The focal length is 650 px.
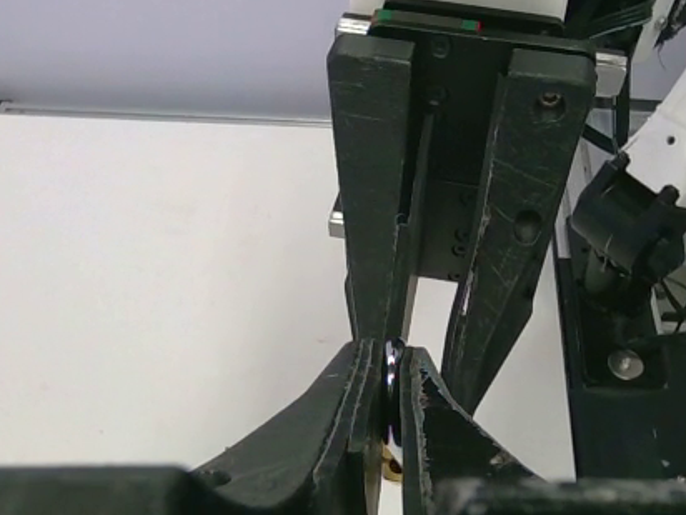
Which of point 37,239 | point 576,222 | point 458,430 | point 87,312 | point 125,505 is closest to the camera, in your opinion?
point 125,505

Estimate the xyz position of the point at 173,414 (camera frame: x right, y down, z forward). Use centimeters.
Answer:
(-13.7, 12.8, 54.4)

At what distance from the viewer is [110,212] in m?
0.703

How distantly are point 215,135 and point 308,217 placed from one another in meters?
0.176

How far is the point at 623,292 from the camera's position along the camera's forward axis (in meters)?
0.547

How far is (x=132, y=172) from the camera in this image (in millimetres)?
741

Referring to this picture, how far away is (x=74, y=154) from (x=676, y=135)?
0.625 meters

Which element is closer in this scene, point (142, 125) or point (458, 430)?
point (458, 430)

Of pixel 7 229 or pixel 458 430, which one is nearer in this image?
pixel 458 430

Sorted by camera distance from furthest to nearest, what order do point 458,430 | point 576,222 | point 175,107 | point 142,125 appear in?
point 175,107 > point 142,125 > point 576,222 > point 458,430

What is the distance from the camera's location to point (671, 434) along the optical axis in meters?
0.498

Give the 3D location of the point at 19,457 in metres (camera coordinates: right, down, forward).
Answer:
(-0.252, 0.157, 0.529)

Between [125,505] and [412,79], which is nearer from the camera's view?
[125,505]

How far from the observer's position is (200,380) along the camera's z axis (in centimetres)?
56.3

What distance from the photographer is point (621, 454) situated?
19.31 inches

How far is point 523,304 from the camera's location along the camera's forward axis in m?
0.186

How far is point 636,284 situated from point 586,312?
0.175 ft

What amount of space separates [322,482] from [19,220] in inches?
28.11

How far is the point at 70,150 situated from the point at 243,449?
0.757 metres

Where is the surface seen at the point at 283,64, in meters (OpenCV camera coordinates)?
(-0.068, -0.227, 0.790)

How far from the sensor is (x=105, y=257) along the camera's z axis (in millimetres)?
663

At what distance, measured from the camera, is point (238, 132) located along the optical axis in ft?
2.552

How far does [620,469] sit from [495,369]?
364 millimetres
